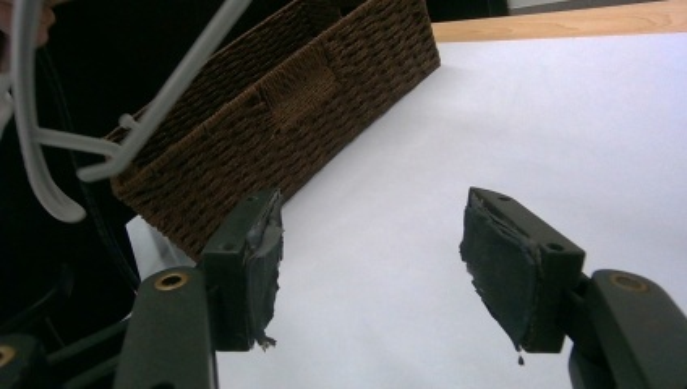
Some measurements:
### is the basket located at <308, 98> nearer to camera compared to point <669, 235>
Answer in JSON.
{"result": false}

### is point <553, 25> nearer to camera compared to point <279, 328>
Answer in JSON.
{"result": false}

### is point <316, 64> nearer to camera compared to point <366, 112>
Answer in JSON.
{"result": true}

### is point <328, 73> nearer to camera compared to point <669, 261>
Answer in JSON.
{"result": false}

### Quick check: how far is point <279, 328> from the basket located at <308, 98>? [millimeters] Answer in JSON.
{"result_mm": 218}

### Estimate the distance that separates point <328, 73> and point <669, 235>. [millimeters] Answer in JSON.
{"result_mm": 296}

